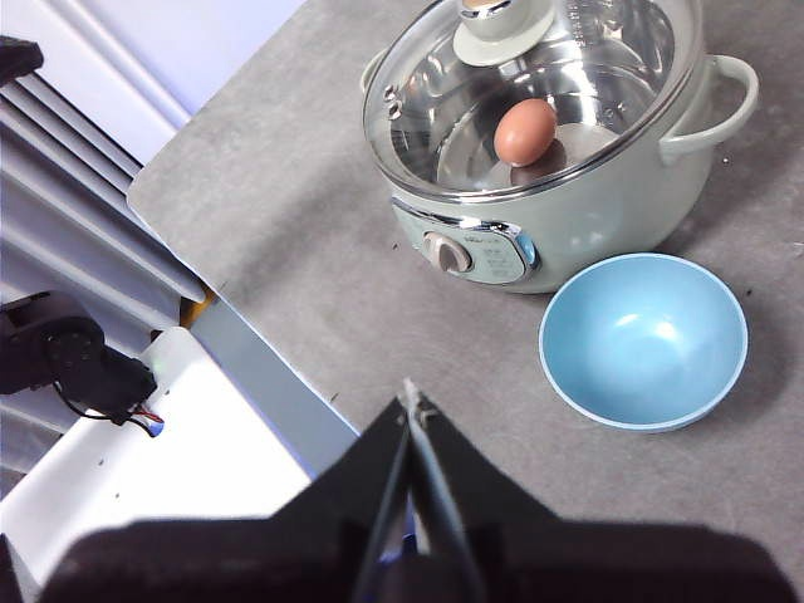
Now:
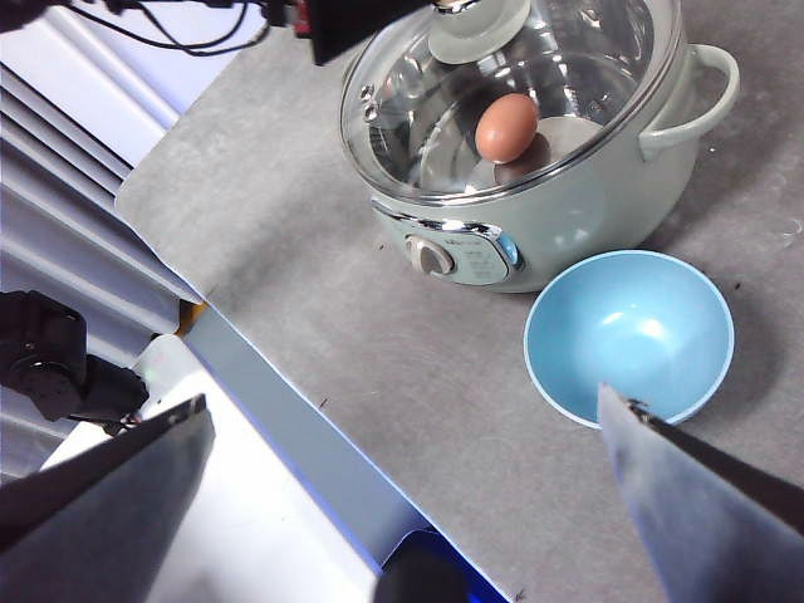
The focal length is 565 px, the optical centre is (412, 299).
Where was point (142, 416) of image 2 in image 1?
[150, 407]
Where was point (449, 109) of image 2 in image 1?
[468, 111]
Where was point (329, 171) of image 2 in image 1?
[344, 171]
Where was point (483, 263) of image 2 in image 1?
[501, 261]
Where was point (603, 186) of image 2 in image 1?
[623, 189]
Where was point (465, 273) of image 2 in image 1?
[482, 271]
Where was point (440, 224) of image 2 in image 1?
[458, 221]
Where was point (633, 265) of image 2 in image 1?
[649, 268]
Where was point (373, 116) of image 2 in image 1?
[397, 114]
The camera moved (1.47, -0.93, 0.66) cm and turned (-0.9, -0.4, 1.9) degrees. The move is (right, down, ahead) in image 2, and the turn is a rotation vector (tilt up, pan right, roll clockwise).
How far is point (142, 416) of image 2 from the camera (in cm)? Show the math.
Same point in image 1: (150, 407)
Lens distortion: small
With the camera's turn undone = (150, 407) rotated by (0.9, 0.4, -1.9) degrees = (159, 406)
Shift in x = 159 − 142 = 17 px
Pixels from centre = 159 − 412 = -253 px
Depth = (focal length × move right − pixels from centre × move ahead) ÷ shift = (565 × 1.47 − (-253) × 0.66) ÷ 17 = (830.55 − (-166.98)) ÷ 17 = 997.53 ÷ 17 = 58.7 cm
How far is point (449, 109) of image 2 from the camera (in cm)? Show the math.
Same point in image 1: (468, 111)
Lens distortion: small
With the camera's turn undone = (468, 111) rotated by (0.9, 0.4, -1.9) degrees = (466, 99)
Shift in x = 466 − 449 = 17 px
Pixels from centre = 466 − 412 = 54 px
Depth = (focal length × move right − pixels from centre × move ahead) ÷ shift = (565 × 1.47 − 54 × 0.66) ÷ 17 = (830.55 − 35.64) ÷ 17 = 794.91 ÷ 17 = 46.8 cm
